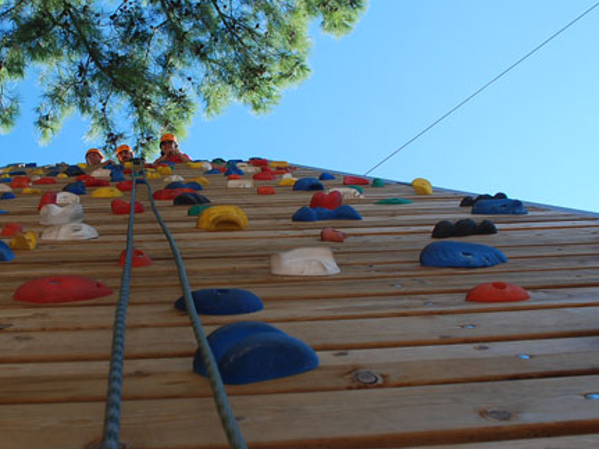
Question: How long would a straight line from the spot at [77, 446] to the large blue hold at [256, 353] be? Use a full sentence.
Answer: The 3D distance between the spot at [77, 446] and the large blue hold at [256, 353] comes to 0.30 metres.

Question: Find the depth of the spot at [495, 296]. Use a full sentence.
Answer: The spot at [495, 296] appears at a camera distance of 1.61 metres.

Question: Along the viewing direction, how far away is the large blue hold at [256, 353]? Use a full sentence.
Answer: The large blue hold at [256, 353] appears at a camera distance of 1.26 metres.

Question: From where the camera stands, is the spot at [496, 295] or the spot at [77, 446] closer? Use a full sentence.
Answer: In the depth comparison of the spot at [496, 295] and the spot at [77, 446], the closer one is the spot at [77, 446].

